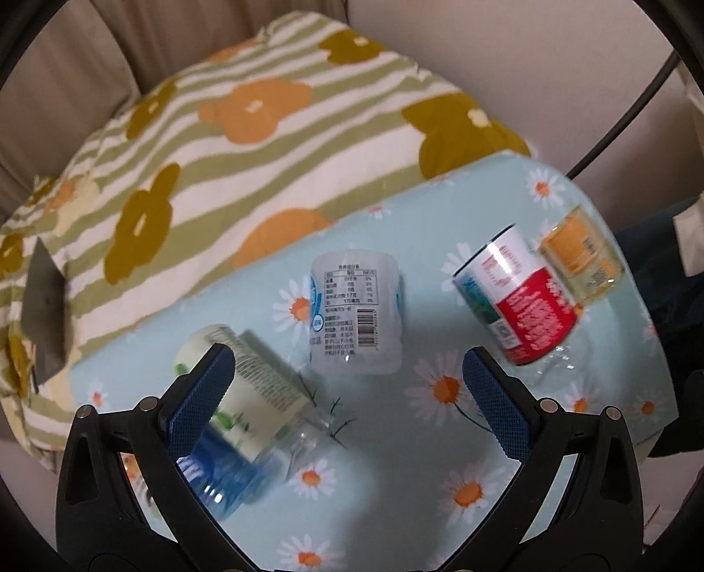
(1) I'd like to know the distance between the spot at pixel (328,428) and the spot at pixel (306,488). Measure in mm.
Solution: 60 mm
(2) Does the camera see the spot at pixel (391,65) at a greater distance than the spot at pixel (533,160)? Reply YES or NO.
Solution: YES
(3) Distance of the spot at pixel (328,428) from the lens? Measure in mm.
Solution: 182 mm
(4) Quick one: depth of the spot at pixel (320,434)? Measure in mm.
Solution: 180 mm
(5) Which is further off, the spot at pixel (208,135) or the spot at pixel (420,446)?
Solution: the spot at pixel (208,135)
